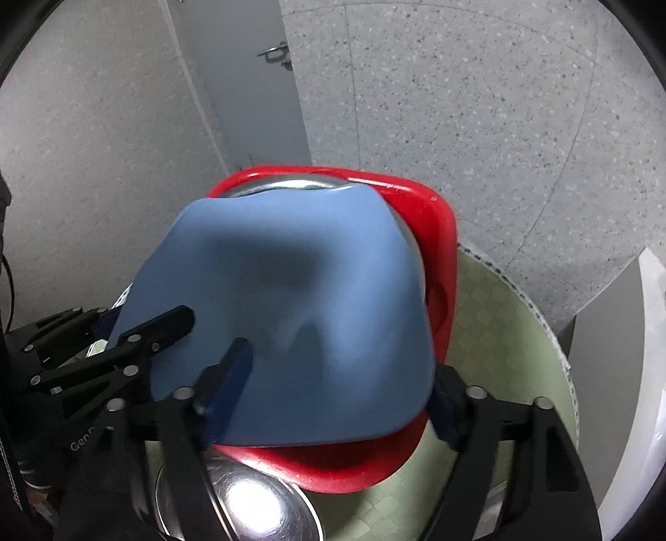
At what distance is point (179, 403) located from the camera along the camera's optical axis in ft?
0.214

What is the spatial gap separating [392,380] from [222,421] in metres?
0.070

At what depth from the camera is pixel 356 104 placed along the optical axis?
0.644 m

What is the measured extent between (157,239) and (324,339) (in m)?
1.788

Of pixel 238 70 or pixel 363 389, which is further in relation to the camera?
pixel 238 70

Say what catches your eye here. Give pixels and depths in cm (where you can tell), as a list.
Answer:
- red plate (441, 266): 14.8 cm
- white counter (649, 354)

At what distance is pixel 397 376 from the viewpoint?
3.90 inches

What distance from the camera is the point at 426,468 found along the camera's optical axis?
153 millimetres

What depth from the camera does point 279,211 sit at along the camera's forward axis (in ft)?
0.581

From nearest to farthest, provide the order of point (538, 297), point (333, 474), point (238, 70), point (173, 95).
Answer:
point (333, 474) < point (538, 297) < point (238, 70) < point (173, 95)

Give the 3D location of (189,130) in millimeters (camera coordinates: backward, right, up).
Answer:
(-1224, -863, 881)

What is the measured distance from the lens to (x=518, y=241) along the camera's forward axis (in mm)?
596

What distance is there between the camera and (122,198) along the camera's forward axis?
1089 millimetres

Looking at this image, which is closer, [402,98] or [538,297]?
[402,98]

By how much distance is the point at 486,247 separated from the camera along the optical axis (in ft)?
2.344

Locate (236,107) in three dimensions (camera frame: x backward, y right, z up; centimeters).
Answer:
(-107.7, -49.1, 87.0)

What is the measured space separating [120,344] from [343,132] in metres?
0.872

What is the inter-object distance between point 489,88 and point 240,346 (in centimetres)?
61.2
